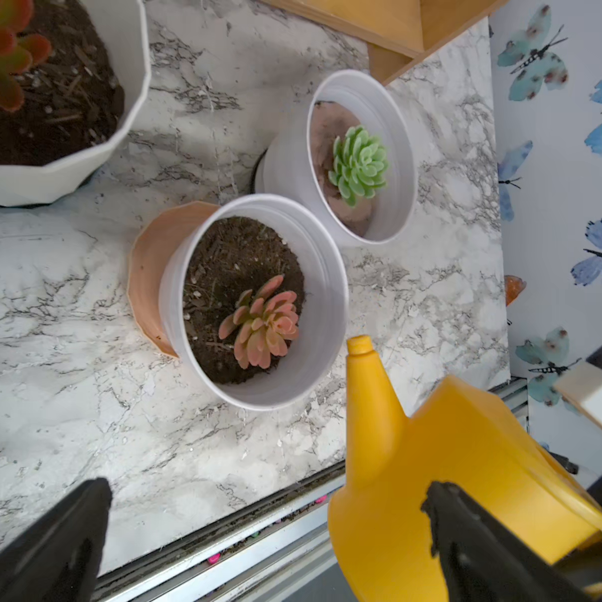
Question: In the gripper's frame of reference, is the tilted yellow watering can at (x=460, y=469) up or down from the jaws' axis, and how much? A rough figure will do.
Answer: 0.06 m down

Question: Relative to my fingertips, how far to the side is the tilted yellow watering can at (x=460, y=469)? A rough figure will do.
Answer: 0.10 m right

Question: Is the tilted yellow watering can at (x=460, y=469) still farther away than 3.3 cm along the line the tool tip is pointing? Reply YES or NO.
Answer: YES

